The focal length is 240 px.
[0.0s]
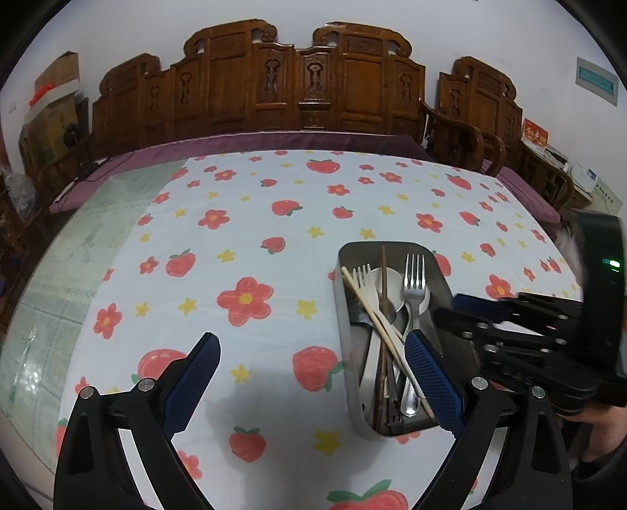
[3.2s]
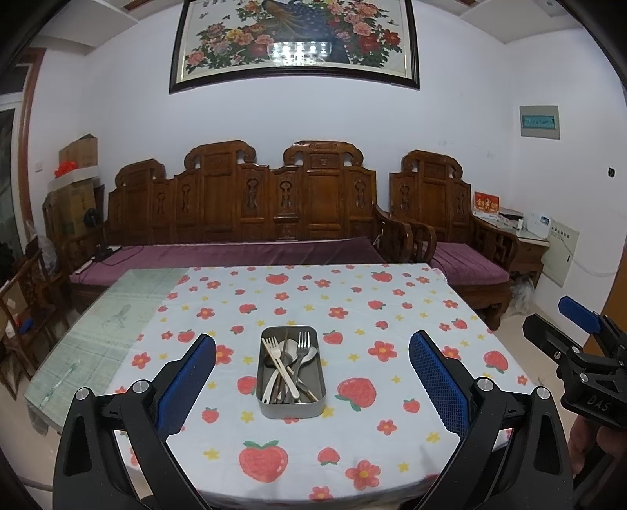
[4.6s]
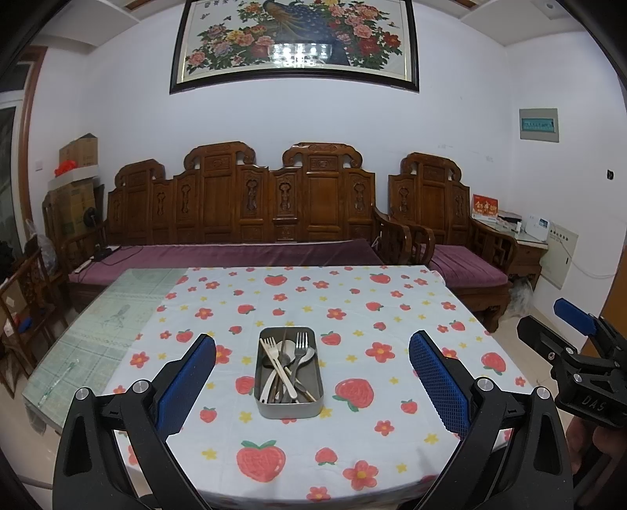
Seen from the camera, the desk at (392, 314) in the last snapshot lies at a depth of 67.6 centimetres.
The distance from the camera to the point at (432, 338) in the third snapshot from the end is 25.2 centimetres.
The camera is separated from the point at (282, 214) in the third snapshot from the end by 40.0 centimetres.
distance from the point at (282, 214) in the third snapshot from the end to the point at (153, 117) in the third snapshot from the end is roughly 131.8 centimetres
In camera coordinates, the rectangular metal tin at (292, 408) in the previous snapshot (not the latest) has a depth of 35.8 centimetres.
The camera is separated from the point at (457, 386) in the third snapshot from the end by 6.6 centimetres.
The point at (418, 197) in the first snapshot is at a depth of 46.5 centimetres.
